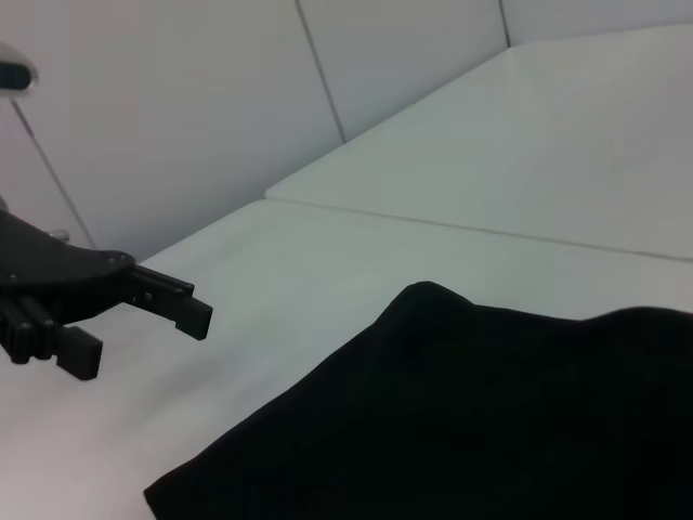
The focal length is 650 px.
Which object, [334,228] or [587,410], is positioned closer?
[587,410]

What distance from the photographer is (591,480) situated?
30.9 cm

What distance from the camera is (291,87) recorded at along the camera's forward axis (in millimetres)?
934

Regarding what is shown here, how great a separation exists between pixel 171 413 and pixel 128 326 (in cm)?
19.1

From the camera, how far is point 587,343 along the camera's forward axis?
1.301 feet

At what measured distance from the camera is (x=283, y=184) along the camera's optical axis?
91.1 centimetres

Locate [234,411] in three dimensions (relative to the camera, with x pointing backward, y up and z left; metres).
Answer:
(-0.460, -0.105, 0.083)

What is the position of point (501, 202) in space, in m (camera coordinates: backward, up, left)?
(-0.624, 0.056, -0.141)

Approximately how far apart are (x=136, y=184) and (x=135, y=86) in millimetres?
119

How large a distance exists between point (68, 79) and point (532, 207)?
53.9 centimetres

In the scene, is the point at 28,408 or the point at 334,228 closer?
the point at 28,408

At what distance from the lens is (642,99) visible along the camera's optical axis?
2.408 feet

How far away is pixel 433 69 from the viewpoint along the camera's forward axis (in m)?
1.08

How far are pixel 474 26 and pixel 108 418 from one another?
0.89m

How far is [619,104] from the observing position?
2.440 feet

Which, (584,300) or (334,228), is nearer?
(584,300)

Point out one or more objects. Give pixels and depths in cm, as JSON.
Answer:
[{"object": "shirt", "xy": [487, 421], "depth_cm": 36.2}]

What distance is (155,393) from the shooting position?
1.688 feet
